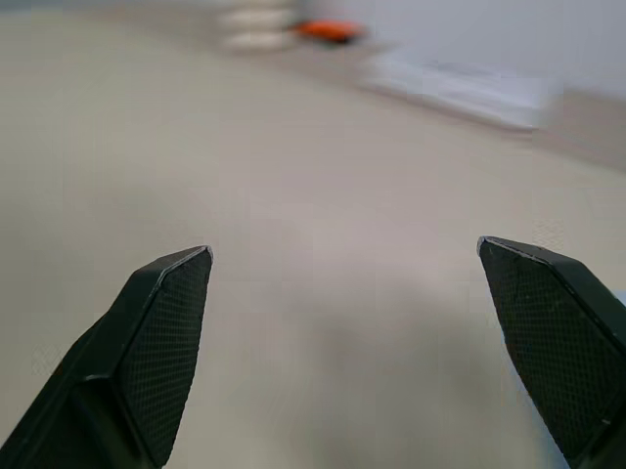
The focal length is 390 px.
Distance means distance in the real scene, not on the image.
The distance of the spot at 502,260 from the spot at 71,372 is about 8.9 centimeters.
When the spot at 558,381 and the spot at 200,252 are compared by camera distance, the farther is the spot at 200,252.
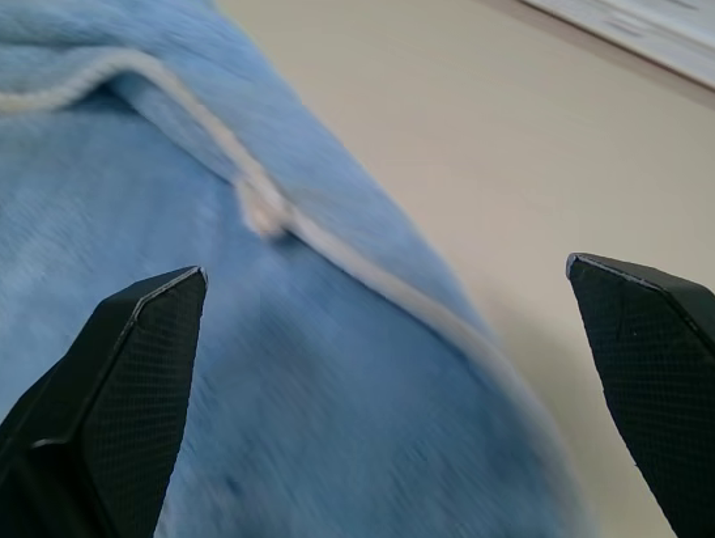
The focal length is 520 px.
The distance of the spot at 99,445 from the spot at 710,397 is about 7.6 centimeters.
When the spot at 335,496 and the spot at 213,183 are compared by camera distance, the farther is the spot at 213,183.
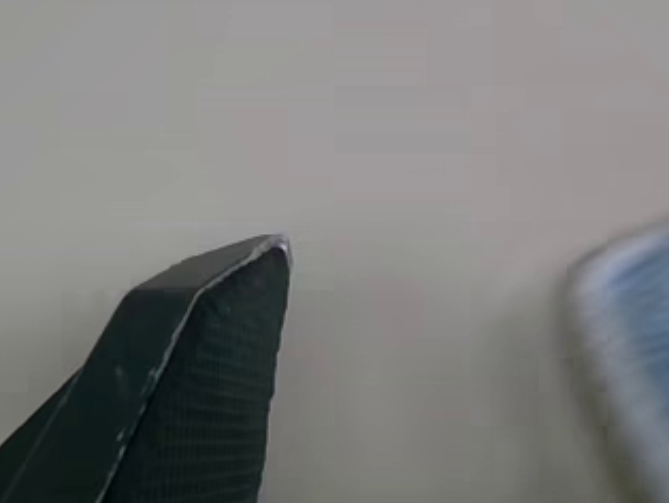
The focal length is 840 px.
The distance of the spot at 665,374 from the spot at 120,374 is about 10.2 centimeters.
When the spot at 139,414 and the spot at 269,286 are compared by camera distance, the farther is the spot at 269,286.
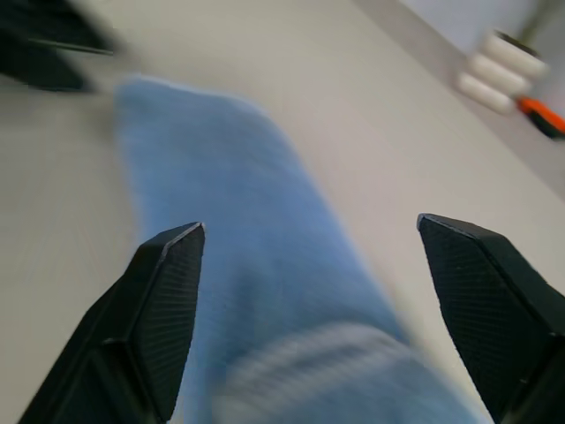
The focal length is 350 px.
The distance of the spot at 223,196 from the spot at 163,247 is about 11.6 centimeters.
When the spot at 170,274 and the spot at 330,271 are compared by camera distance, the farther is the spot at 330,271.
